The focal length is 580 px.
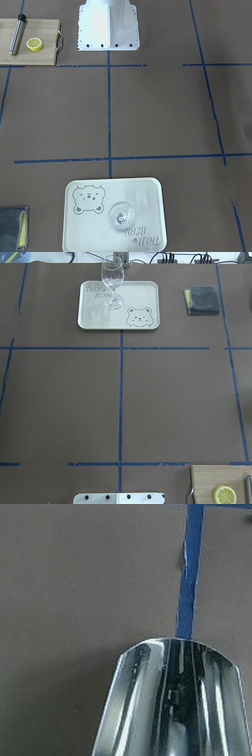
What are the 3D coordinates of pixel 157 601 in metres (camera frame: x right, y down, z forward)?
(0.020, -0.018, 0.362)

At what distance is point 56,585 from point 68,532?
0.115 ft

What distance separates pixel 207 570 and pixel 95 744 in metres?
0.125

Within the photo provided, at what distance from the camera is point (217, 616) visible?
35.9cm

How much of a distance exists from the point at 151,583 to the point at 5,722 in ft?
0.423

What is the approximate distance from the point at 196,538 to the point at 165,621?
0.056 metres

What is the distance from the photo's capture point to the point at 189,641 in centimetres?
35.3

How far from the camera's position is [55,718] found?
0.367 meters

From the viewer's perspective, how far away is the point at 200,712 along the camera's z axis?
0.342 metres

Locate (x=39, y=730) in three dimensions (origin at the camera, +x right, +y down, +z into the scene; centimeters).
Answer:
(-5.5, 6.4, 36.8)

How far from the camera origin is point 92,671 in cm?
36.5

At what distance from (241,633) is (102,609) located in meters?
0.087

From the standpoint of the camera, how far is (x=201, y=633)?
1.182 feet

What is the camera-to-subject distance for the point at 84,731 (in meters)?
0.366

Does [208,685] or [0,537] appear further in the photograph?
[0,537]

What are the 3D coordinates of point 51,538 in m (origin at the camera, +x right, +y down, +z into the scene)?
(-0.048, -0.059, 0.365)

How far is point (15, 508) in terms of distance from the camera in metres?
0.367

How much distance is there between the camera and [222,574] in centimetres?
35.8

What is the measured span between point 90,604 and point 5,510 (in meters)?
0.082
